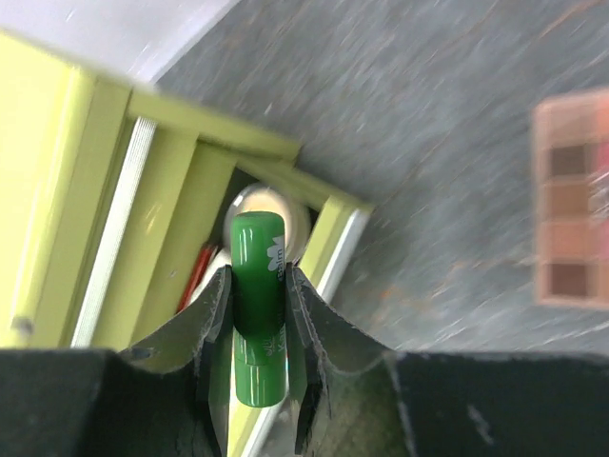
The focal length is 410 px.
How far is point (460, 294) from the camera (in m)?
0.234
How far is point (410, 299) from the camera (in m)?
0.254
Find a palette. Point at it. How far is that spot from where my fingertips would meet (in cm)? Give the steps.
Where the fingertips would meet: pixel (260, 276), depth ≈ 15.0 cm
Palette: pixel (601, 129), depth ≈ 19.2 cm
Ahead = object depth - fingertip depth = 19.2 - 15.0 = 4.2 cm
Right of the fingertips ≈ 16.0 cm
Down from the fingertips ≈ -6.4 cm
Total distance = √(ahead² + right² + down²) = √(4.2² + 16.0² + (-6.4)²) = 17.7 cm
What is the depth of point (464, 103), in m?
0.240
